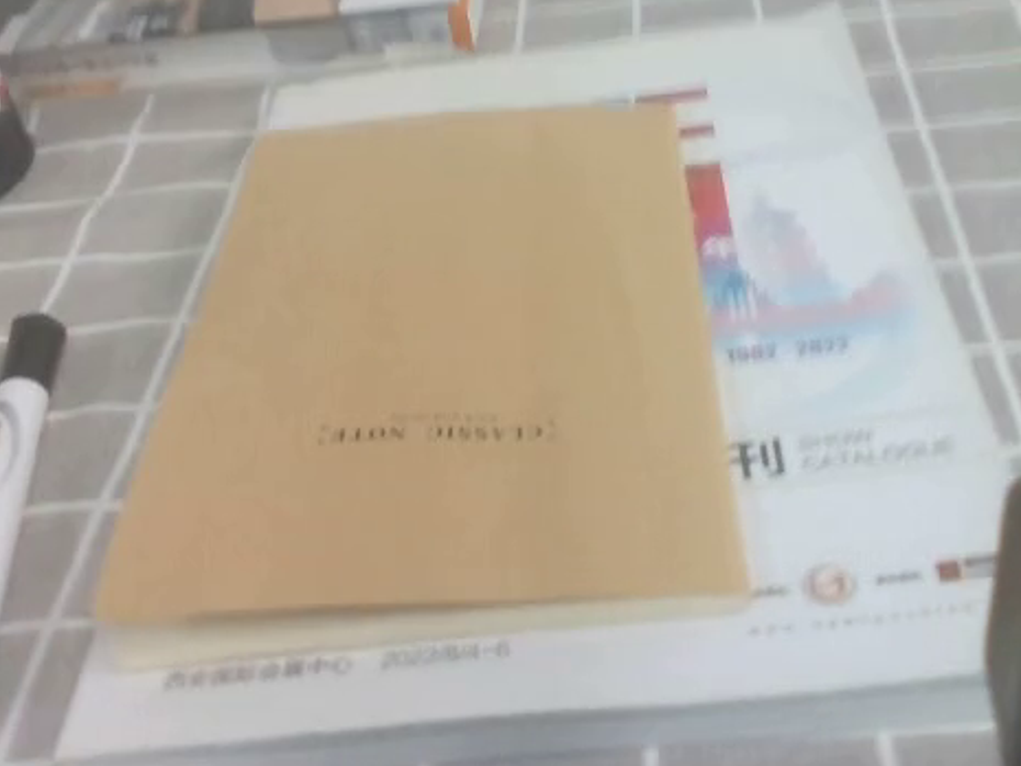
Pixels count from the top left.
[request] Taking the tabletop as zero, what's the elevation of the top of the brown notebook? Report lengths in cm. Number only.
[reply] 2.8
